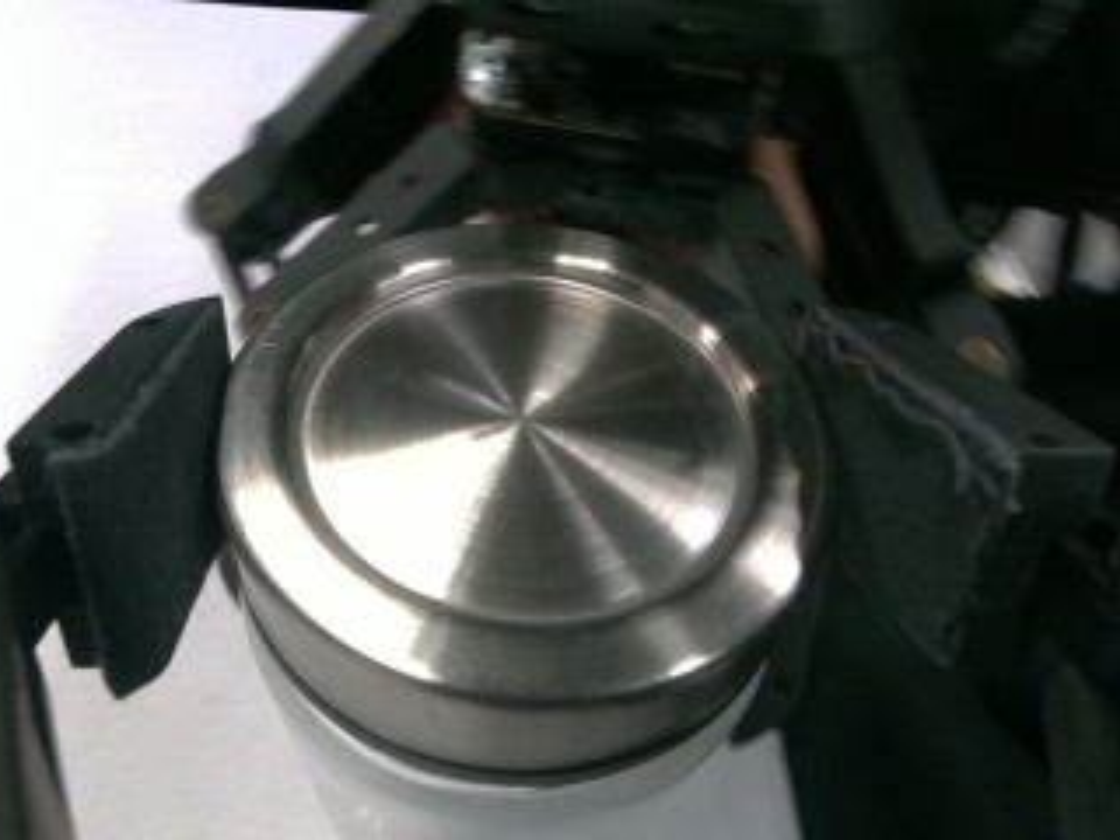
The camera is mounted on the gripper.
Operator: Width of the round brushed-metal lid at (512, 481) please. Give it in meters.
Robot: 0.063
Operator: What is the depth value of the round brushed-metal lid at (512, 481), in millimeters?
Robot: 82
